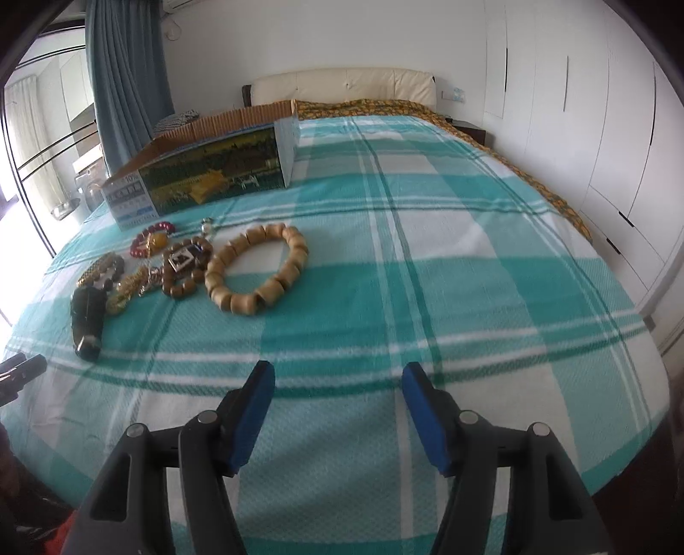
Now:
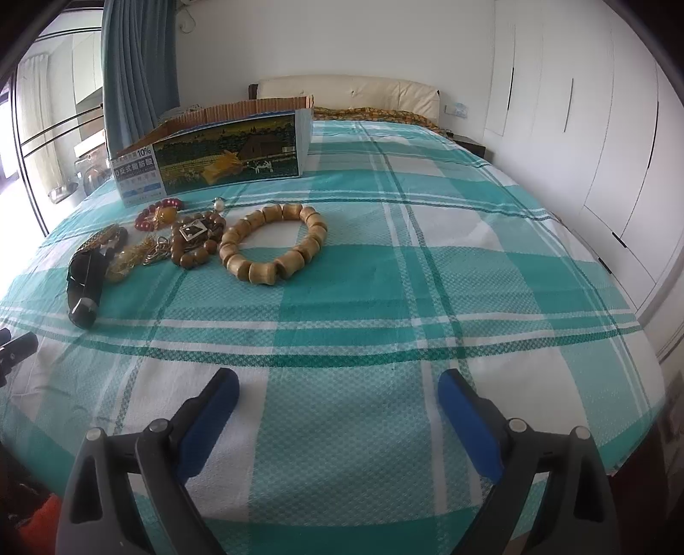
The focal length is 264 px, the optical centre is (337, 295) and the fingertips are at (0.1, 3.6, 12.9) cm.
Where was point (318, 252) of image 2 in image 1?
[299, 277]
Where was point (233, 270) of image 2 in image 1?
[217, 302]
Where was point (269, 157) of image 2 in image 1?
[253, 172]
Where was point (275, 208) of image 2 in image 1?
[258, 230]
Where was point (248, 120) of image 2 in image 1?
[227, 137]
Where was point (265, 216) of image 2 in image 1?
[248, 240]
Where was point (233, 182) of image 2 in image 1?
[221, 199]
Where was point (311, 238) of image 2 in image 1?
[290, 264]
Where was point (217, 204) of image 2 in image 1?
[205, 226]
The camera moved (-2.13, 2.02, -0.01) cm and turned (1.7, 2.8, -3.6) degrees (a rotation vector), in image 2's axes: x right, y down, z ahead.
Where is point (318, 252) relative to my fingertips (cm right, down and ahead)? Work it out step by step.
In image 1: (299, 277)
Lens distortion: small
Without the rotation = (299, 277) rotated by (-1.7, -2.8, 3.6) degrees = (287, 282)
Shift in x = 287 - 318 = -31 px
Pixels from centre = 287 - 337 = -50 px
Depth = (focal length * move right - pixels from centre * move ahead) / shift = (264 * (-2.13) - (-50) * (-0.01)) / (-31) = (-562.32 - 0.5) / (-31) = -562.82 / (-31) = 18.2 cm
Right of the camera = (x - centre x) * depth / focal length = (318 - 337) * 18.2 / 264 = -1.3 cm
Down from the camera = (y - centre y) * depth / focal length = (252 - 295) * 18.2 / 264 = -3.0 cm
Offset = (right, down, depth) - fingertips = (-1.3, -3.0, 18.2) - (0.1, 3.6, 12.9) = (-1.4, -6.6, 5.3) cm
If I closed now, would that point be between the fingertips? no
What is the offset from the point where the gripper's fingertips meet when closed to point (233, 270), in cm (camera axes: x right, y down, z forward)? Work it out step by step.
In image 1: (217, 302)
Lens distortion: too large to triangulate
Depth: about 15.6 cm
Right of the camera: about -6.5 cm
Down from the camera: about -1.6 cm
Offset = (right, down, depth) - fingertips = (-6.5, -1.6, 15.6) - (0.1, 3.6, 12.9) = (-6.6, -5.2, 2.7) cm
If I closed now, would that point be between the fingertips? no
